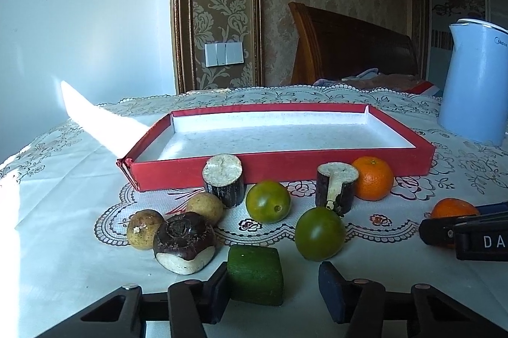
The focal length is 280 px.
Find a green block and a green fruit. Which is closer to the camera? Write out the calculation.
Green block: at (255, 276), depth ≈ 13.4 cm
Green fruit: at (268, 202), depth ≈ 20.3 cm
Comparison: 13.4 < 20.3
Answer: green block
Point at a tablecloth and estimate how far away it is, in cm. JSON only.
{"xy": [54, 214], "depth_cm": 21.8}
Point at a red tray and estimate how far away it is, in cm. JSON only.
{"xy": [279, 167], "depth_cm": 25.2}
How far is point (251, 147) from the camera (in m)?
0.34
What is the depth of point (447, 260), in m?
0.17
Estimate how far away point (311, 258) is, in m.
0.17
